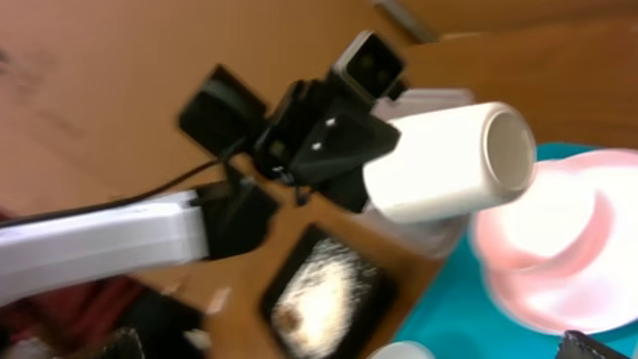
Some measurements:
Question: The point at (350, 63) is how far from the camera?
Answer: 33.6 centimeters from the camera.

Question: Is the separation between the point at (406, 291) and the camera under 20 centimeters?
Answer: nope

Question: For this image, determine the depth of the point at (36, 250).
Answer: About 34.2 centimeters.

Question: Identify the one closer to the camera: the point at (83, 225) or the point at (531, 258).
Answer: It's the point at (83, 225).

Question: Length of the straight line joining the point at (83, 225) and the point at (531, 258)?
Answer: ~39.8 centimeters

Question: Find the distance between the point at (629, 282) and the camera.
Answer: The point at (629, 282) sits about 32.6 centimeters away.

